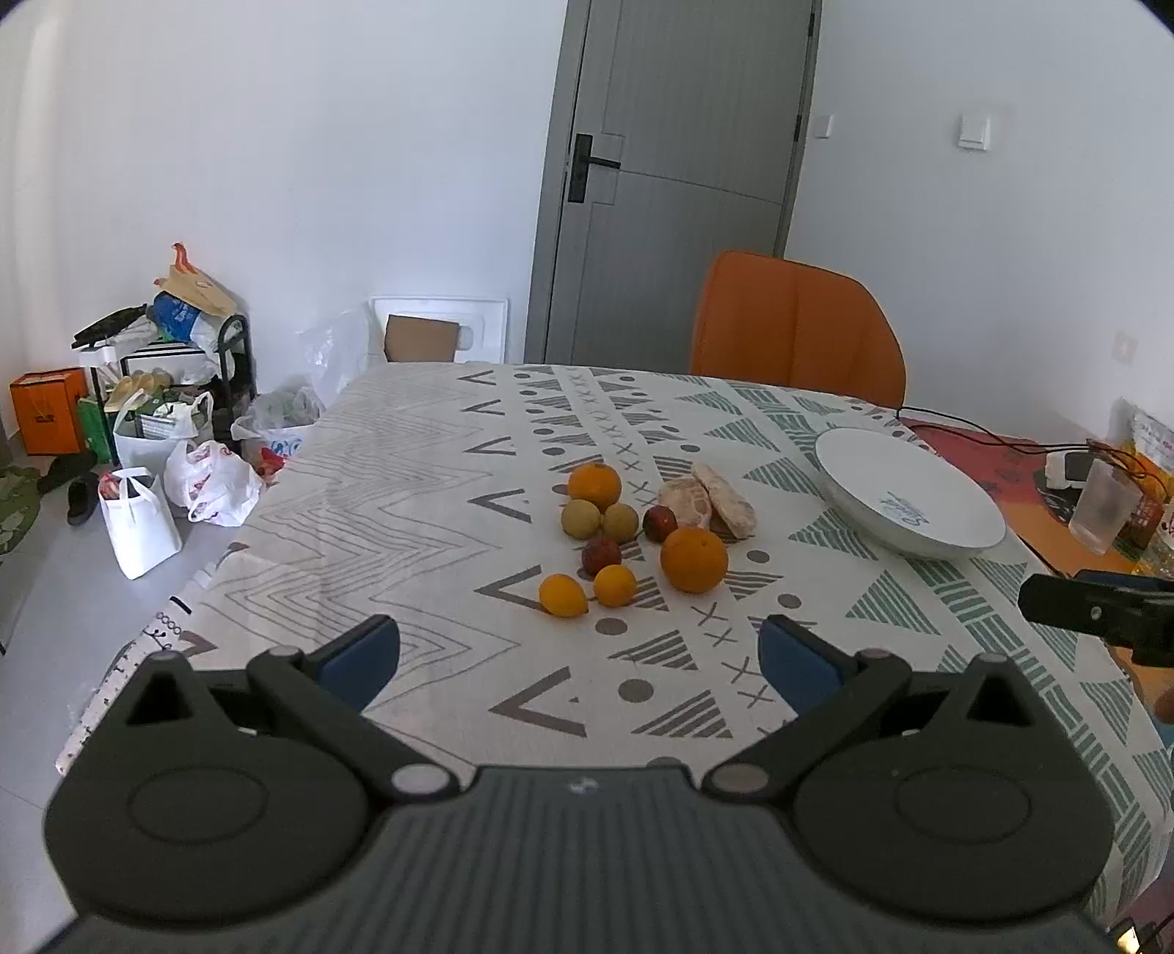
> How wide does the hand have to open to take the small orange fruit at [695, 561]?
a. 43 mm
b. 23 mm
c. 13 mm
a
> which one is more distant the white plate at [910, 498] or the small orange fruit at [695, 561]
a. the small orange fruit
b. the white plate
b
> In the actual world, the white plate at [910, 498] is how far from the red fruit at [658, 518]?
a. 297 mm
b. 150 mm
a
